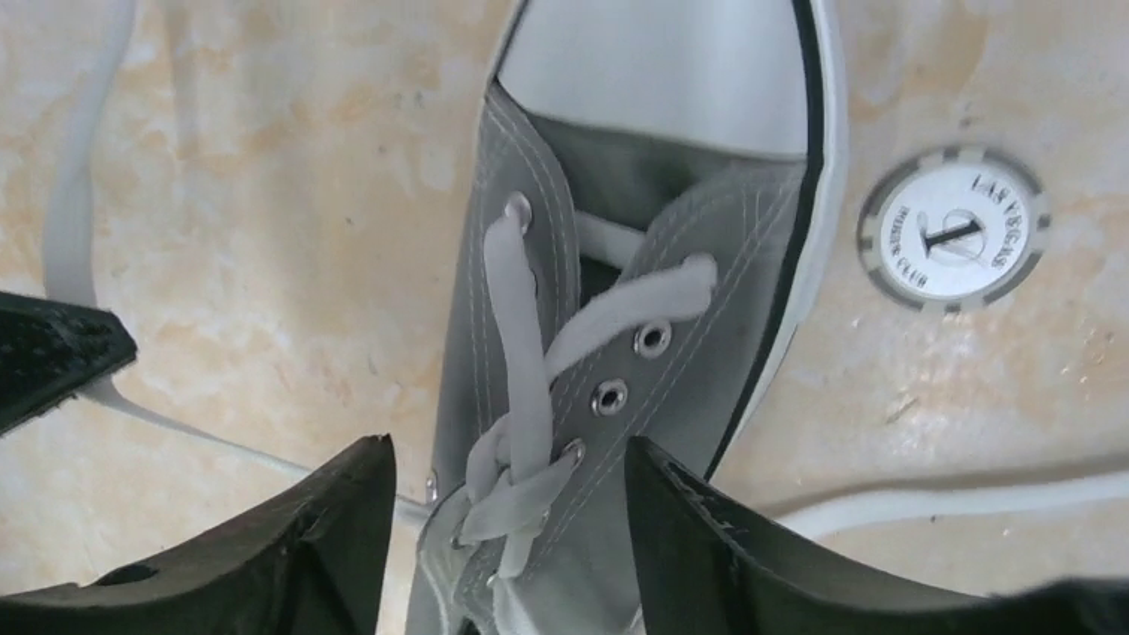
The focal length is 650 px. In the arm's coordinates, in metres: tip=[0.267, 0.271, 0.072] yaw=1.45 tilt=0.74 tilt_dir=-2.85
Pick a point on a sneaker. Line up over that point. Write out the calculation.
Sneaker: pixel (656, 194)
Going straight down, the gripper lands at: (505, 451)
Offset right in the picture ≈ 0.029 m
Offset up in the picture ≈ 0.058 m
Picture right, in the arm's axes = (cos(yaw), sin(yaw)) = (cos(1.45), sin(1.45)) = (0.121, 0.993)
Picture up, in the arm's axes = (-sin(yaw), cos(yaw)) = (-0.993, 0.121)
Move = offset right × picture right + offset up × picture up = 0.029 × (0.121, 0.993) + 0.058 × (-0.993, 0.121) = (-0.054, 0.036) m
New position = tip + move = (0.267, 0.271) + (-0.054, 0.036) = (0.213, 0.307) m
Length of the move = √((-0.054)² + 0.036²) = 0.065 m
Already lined up (within 0.02 m)? 0.065 ≥ 0.02, so no
